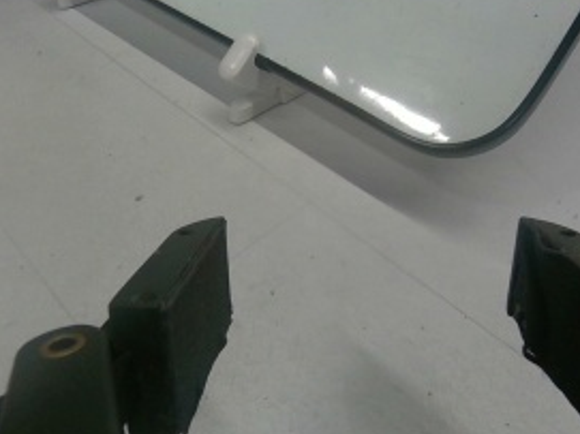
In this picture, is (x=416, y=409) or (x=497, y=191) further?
(x=497, y=191)

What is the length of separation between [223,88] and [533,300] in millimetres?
196

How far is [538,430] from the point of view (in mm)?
127

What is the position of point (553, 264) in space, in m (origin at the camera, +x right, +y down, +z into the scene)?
(0.048, 0.009, 0.080)

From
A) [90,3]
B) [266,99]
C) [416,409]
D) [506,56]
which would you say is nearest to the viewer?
[416,409]

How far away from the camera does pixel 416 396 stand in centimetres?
13.6

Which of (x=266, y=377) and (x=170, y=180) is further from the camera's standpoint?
(x=170, y=180)

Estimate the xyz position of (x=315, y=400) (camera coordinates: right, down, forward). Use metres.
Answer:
(0.008, 0.055, 0.137)

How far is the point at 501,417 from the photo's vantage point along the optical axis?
0.130 meters

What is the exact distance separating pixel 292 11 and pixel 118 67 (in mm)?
111

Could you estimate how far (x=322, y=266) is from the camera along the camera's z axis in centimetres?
16.9

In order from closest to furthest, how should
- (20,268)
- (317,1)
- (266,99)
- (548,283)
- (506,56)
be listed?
1. (548,283)
2. (506,56)
3. (20,268)
4. (317,1)
5. (266,99)

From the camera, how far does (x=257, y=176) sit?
0.660 feet

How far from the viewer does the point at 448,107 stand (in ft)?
0.530

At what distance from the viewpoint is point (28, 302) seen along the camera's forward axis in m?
0.165

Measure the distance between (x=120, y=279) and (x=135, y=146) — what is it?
0.072 m

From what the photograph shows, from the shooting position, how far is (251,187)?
197 millimetres

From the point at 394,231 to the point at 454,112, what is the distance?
0.050m

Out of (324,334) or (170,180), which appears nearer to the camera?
(324,334)

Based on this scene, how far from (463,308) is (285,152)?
102 mm

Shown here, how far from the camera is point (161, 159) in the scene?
0.210 m

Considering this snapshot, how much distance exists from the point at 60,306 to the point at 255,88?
12.1 cm

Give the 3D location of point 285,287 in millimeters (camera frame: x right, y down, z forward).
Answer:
(-1, 25, 163)
